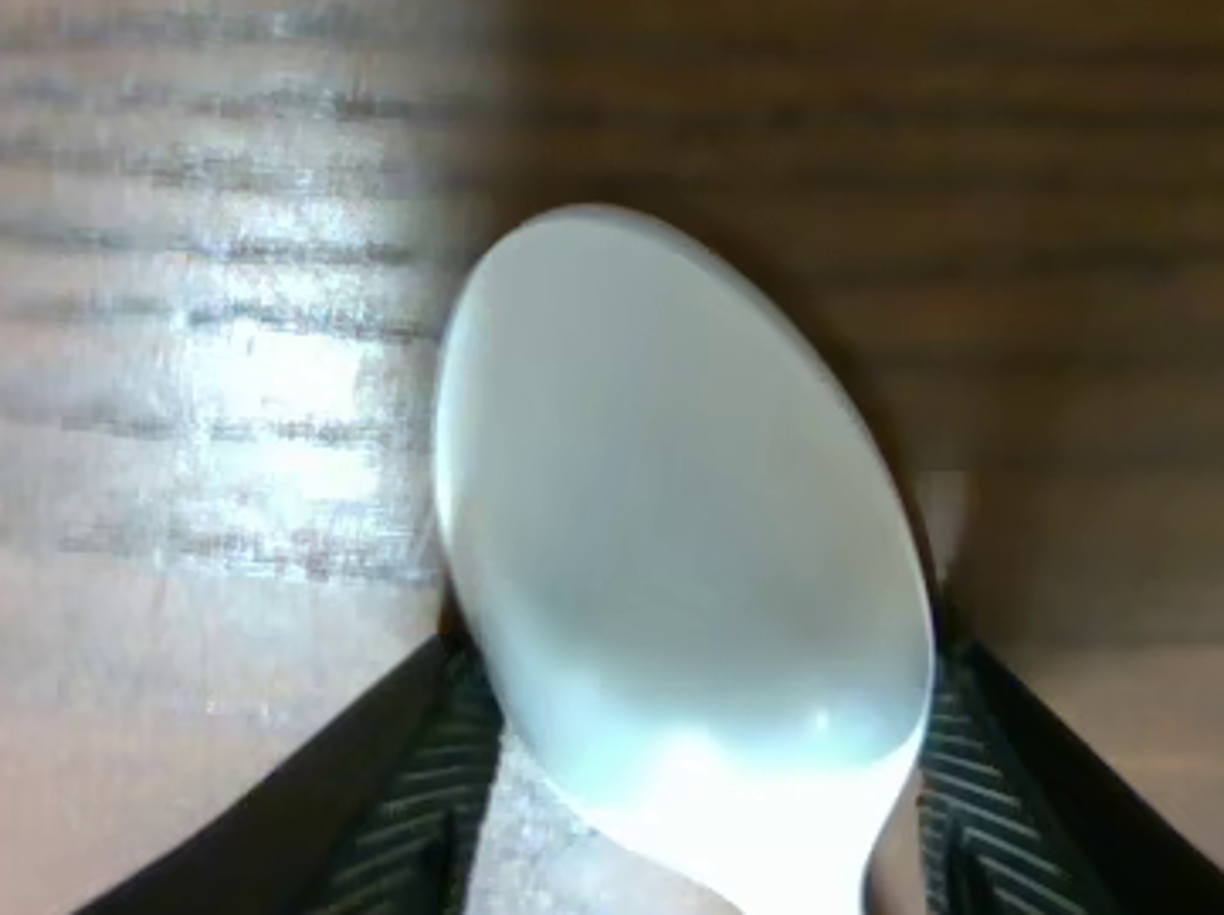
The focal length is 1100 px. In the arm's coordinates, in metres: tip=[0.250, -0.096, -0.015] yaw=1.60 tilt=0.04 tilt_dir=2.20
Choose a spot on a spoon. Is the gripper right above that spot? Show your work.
Spoon: at (676, 537)
Where the gripper would land: (696, 720)
Error right in the image ≈ -0.001 m
Error up in the image ≈ 0.022 m
Image right, in the arm's axes = (cos(yaw), sin(yaw)) = (cos(1.60), sin(1.60)) = (-0.029, 1.000)
Image up, in the arm's axes = (-sin(yaw), cos(yaw)) = (-1.000, -0.029)
Move = error right × image right + error up × image up = -0.001 × (-0.029, 1.000) + 0.022 × (-1.000, -0.029) = (-0.022, -0.002) m
Goal = tip + move = (0.250, -0.096) + (-0.022, -0.002) = (0.228, -0.098) m
Length of the move = √((-0.022)² + (-0.002)²) = 0.022 m
Lined up (within 0.02 m)? 0.022 ≥ 0.02, so no
